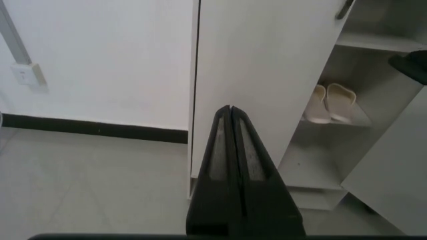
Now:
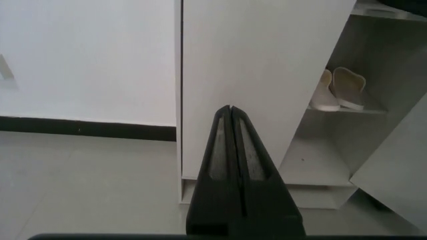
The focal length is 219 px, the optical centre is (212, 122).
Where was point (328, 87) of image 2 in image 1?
[322, 101]
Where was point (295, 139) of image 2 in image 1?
[293, 144]
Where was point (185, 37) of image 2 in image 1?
[200, 64]
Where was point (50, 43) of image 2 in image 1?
[80, 55]
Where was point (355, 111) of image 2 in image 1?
[345, 123]
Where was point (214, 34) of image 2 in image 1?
[224, 62]
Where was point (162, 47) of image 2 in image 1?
[177, 61]
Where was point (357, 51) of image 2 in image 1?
[350, 68]
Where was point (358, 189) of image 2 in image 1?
[348, 193]
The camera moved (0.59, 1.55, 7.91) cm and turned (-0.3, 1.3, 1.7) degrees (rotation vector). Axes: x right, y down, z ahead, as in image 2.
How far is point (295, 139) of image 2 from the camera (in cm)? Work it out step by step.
Match in image 1: (293, 144)
Lens distortion: small
Corrected for the turn = (293, 144) rotated by (0.3, -1.3, -1.7) degrees = (288, 140)
Shift in x = 288 − 295 = -7 px, too small to triangulate
Estimated depth ≈ 69.6 cm
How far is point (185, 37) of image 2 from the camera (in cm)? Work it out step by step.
Match in image 1: (200, 64)
Lens distortion: small
Corrected for the turn = (200, 64) rotated by (0.3, -1.3, -1.7) degrees = (193, 63)
Shift in y = 63 − 37 = 26 px
Pixels from centre = 63 − 122 = -59 px
Depth = (focal length × move down − pixels from centre × move ahead) ÷ shift = (219 × 1.55 − (-59) × 7.91) ÷ 26 = (339.45 − (-466.69)) ÷ 26 = 806.14 ÷ 26 = 31.0 cm
